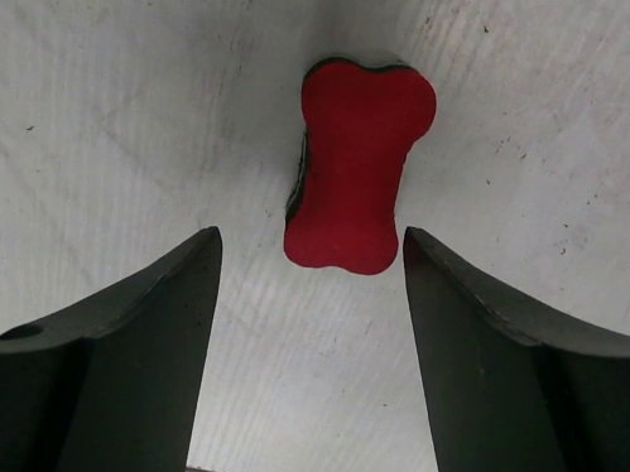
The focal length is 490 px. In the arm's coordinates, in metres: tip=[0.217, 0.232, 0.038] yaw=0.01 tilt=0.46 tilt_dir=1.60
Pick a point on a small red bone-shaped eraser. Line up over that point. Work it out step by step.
Small red bone-shaped eraser: pixel (357, 171)
Spot straight below the gripper: (310, 223)
Offset right in the picture ≈ 0.015 m
Offset up in the picture ≈ 0.019 m
Picture right, in the arm's axes = (cos(yaw), sin(yaw)) = (cos(0.01), sin(0.01)) = (1.000, 0.010)
Picture up, in the arm's axes = (-sin(yaw), cos(yaw)) = (-0.010, 1.000)
Move = offset right × picture right + offset up × picture up = 0.015 × (1.000, 0.010) + 0.019 × (-0.010, 1.000) = (0.015, 0.019) m
Goal = tip + move = (0.217, 0.232) + (0.015, 0.019) = (0.232, 0.251) m
Length of the move = √(0.015² + 0.019²) = 0.024 m
Lined up to begin with (within 0.02 m)? 0.024 ≥ 0.02, so no
